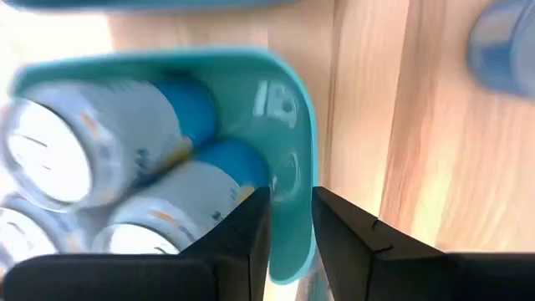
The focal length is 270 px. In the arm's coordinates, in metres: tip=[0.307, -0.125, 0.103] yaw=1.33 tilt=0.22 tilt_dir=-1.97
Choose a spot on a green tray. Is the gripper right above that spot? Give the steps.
Green tray: pixel (292, 109)
Where the gripper would land: (314, 134)
Error right in the picture: about -0.018 m
Error up in the picture: about 0.019 m
Picture right, in the arm's axes = (cos(yaw), sin(yaw)) = (cos(1.33), sin(1.33)) = (0.238, 0.971)
Picture up, in the arm's axes = (-sin(yaw), cos(yaw)) = (-0.971, 0.238)
Move = error right * picture right + error up * picture up = -0.018 * (0.238, 0.971) + 0.019 * (-0.971, 0.238) = (-0.023, -0.013) m
New position = tip + move = (0.307, -0.125) + (-0.023, -0.013) = (0.284, -0.138) m
Length of the move = sqrt((-0.023)^2 + (-0.013)^2) = 0.026 m
Lined up (within 0.02 m)? 0.026 >= 0.02, so no
